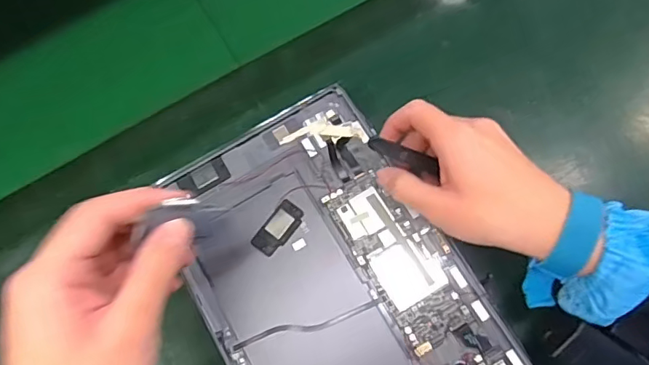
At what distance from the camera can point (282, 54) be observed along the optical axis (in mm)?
427

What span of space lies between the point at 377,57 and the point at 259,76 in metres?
0.099

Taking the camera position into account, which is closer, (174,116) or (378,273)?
(378,273)

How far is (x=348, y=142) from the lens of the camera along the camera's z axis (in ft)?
1.231

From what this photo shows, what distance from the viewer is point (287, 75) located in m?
0.421

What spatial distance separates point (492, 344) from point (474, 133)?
138 millimetres

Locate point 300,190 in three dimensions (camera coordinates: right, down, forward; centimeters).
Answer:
(-1.8, 0.6, 36.8)

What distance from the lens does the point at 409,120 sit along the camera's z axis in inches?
13.64

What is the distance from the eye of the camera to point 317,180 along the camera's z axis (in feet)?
1.209

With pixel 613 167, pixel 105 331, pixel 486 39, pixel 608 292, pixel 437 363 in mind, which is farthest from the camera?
pixel 486 39

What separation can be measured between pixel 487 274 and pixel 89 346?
0.254 meters

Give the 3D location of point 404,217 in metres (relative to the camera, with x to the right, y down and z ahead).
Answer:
(0.056, 0.025, 0.357)

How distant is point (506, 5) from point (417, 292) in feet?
0.874

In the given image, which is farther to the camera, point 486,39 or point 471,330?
point 486,39

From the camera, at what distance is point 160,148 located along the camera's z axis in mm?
408

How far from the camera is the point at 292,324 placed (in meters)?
0.341

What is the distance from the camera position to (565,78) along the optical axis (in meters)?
0.423

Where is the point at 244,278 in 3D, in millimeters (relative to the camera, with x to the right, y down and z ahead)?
(-55, 66, 351)

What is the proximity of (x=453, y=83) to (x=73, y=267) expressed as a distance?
0.313 meters

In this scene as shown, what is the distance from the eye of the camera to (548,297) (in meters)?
0.321

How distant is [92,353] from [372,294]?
18.5cm

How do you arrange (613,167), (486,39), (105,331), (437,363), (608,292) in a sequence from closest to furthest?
(105,331) → (608,292) → (437,363) → (613,167) → (486,39)
